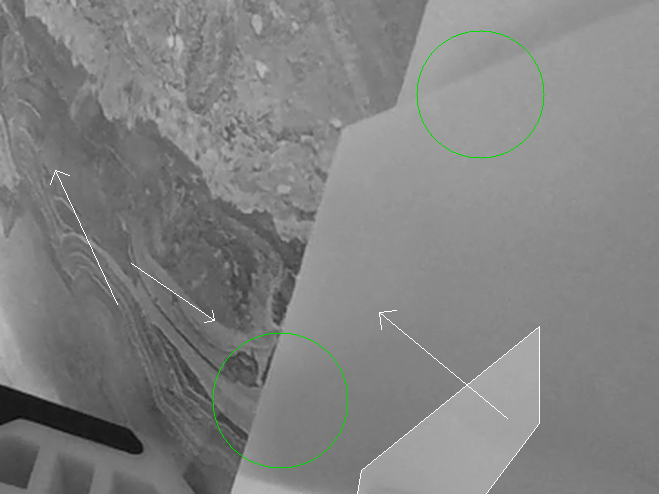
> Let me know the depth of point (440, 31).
roughly 7.7 cm
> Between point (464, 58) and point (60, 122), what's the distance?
roughly 11.5 cm
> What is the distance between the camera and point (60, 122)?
roughly 16.0 cm
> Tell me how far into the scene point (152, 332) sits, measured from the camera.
roughly 14.8 cm
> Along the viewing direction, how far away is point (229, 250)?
roughly 12.5 cm
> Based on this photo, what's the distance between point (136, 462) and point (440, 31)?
roughly 10.4 cm
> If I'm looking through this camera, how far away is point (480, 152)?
roughly 6.9 cm
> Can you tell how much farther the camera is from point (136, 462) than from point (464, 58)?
roughly 6.5 cm
